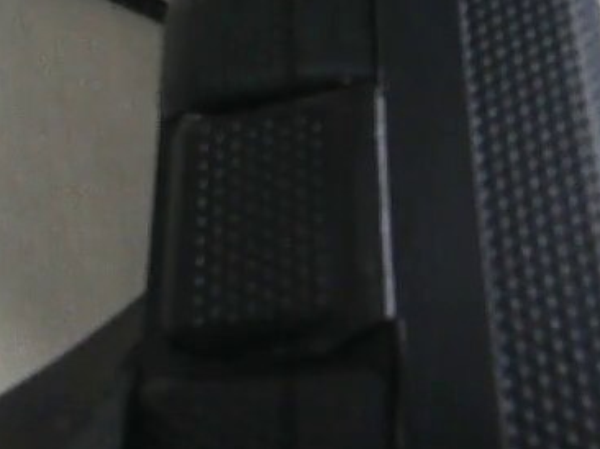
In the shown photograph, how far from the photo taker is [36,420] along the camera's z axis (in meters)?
0.079

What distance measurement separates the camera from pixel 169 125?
3.64 inches

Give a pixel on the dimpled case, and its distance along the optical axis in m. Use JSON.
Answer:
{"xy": [543, 154], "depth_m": 0.081}

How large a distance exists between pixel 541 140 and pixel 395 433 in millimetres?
32

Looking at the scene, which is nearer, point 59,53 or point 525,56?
point 525,56

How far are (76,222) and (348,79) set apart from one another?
0.484 feet

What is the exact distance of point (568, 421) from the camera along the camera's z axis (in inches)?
2.89

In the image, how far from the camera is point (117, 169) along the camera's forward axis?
232 millimetres

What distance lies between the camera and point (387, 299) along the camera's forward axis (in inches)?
3.14

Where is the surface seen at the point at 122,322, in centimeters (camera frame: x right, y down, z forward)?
(-2.1, 1.1, 10.1)

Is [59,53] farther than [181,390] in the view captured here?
Yes

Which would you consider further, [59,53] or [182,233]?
[59,53]

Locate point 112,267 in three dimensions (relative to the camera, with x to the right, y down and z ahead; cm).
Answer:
(-4.9, 1.1, 22.4)

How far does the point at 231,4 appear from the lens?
0.310 feet

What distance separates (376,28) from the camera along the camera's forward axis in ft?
0.291

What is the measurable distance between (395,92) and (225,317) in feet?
0.096

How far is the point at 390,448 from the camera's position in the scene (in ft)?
0.252

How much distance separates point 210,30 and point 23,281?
13.1cm
